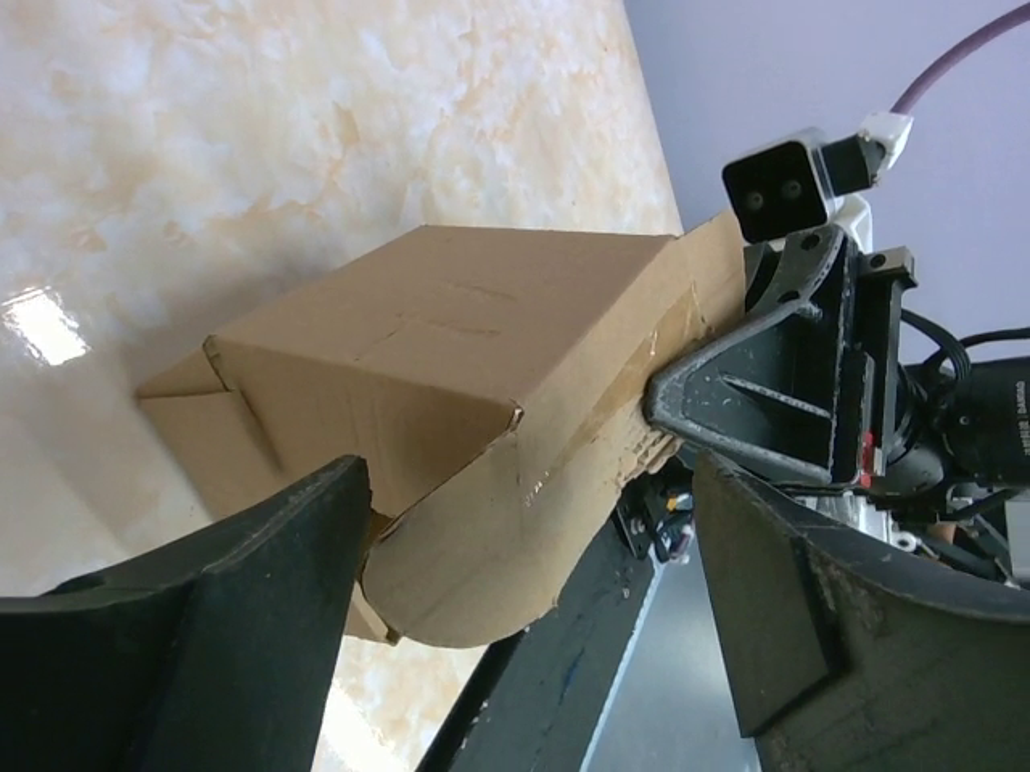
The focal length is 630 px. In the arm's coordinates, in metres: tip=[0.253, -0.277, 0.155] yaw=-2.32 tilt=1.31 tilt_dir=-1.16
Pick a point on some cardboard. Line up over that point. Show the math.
Cardboard: at (480, 361)
Going straight down, the gripper lands at: (527, 467)
Offset right in the picture ≈ -0.010 m
Offset up in the picture ≈ 0.024 m
Picture right, in the arm's axes = (cos(yaw), sin(yaw)) = (cos(-2.32), sin(-2.32)) = (-0.681, -0.732)
Picture up, in the arm's axes = (-sin(yaw), cos(yaw)) = (0.732, -0.681)
Move = offset right × picture right + offset up × picture up = -0.010 × (-0.681, -0.732) + 0.024 × (0.732, -0.681) = (0.024, -0.009) m
Target = tip + move = (0.253, -0.277) + (0.024, -0.009) = (0.277, -0.286) m
Length of the move = √(0.024² + (-0.009)²) = 0.026 m
Lined up already (within 0.02 m)? 0.026 ≥ 0.02, so no
